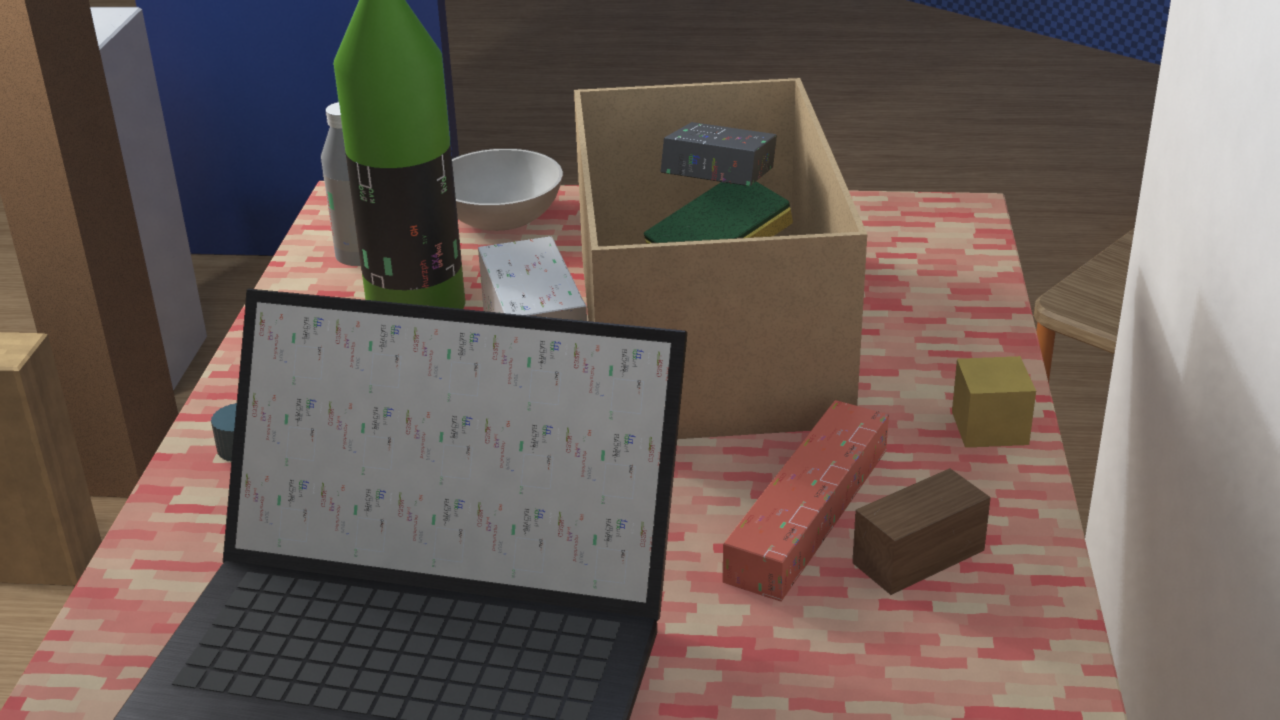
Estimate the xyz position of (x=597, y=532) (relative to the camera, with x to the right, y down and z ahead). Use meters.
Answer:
(-0.028, 0.114, 1.039)

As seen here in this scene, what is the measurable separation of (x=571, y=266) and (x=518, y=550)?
468 mm

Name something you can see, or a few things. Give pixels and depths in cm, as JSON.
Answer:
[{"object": "block", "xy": [920, 530], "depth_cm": 104.9}, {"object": "laptop", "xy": [432, 519], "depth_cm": 106.2}]

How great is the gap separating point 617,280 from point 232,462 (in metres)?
0.300

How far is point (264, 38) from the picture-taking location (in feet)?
10.603

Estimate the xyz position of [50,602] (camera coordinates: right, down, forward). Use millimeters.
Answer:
(-944, 388, 2528)

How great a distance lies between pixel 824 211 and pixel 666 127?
7.66 inches

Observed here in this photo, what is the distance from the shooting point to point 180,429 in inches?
49.36

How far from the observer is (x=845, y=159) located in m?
3.865

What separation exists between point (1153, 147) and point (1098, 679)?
699mm

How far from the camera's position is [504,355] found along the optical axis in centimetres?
105.1

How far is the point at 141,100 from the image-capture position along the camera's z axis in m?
2.857

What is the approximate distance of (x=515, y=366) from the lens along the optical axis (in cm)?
105.0

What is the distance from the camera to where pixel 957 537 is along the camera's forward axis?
1.076 meters

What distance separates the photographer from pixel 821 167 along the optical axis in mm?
1288

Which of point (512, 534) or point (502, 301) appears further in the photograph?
point (502, 301)

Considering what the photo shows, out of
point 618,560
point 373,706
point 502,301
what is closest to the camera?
point 373,706
